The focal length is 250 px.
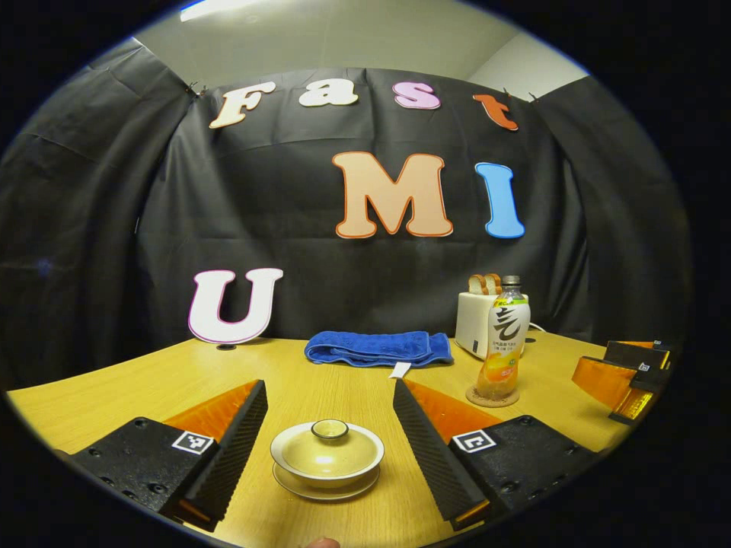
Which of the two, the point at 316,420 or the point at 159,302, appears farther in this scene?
the point at 159,302

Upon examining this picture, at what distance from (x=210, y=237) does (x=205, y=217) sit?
9.6 centimetres

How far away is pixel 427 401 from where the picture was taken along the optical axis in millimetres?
114

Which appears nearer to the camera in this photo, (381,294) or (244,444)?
(244,444)

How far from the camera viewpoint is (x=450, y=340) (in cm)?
72.4

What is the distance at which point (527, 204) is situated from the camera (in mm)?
746

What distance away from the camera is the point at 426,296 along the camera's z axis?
30.15 inches

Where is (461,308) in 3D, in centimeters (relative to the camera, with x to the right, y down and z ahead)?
(28.5, 11.2, 67.1)

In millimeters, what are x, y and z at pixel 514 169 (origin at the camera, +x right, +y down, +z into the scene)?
(604, -460, 746)

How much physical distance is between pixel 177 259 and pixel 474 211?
3.482 ft

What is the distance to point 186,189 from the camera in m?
0.722

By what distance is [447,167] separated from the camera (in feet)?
2.440

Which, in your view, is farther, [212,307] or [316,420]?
[212,307]

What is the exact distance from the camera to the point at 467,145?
0.746 metres

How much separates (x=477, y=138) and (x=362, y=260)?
2.378 feet

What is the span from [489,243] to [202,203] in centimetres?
106.8

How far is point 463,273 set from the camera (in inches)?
30.15
